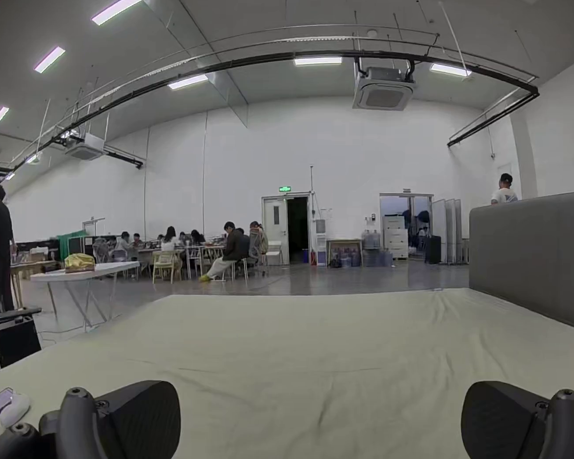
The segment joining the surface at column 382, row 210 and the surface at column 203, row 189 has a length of 5.64 m.
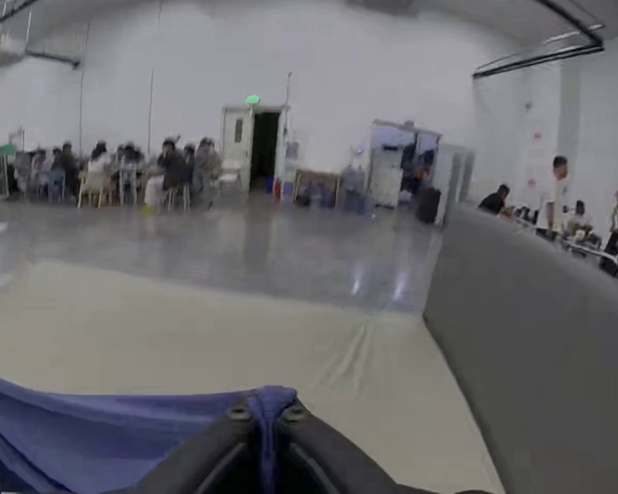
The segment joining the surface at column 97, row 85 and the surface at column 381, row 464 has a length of 9.37 m.
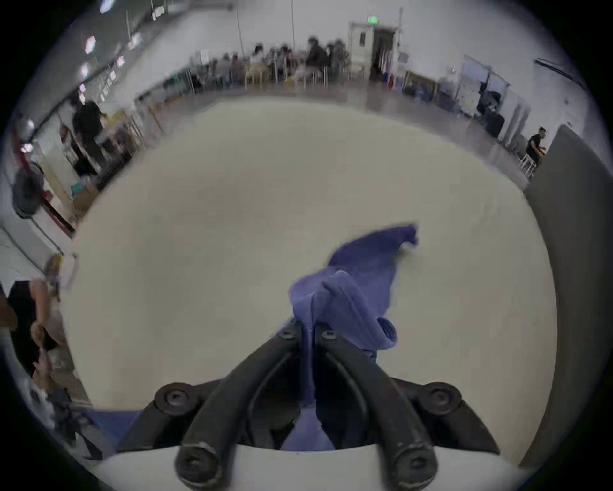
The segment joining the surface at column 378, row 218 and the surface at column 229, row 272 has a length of 0.31 m.
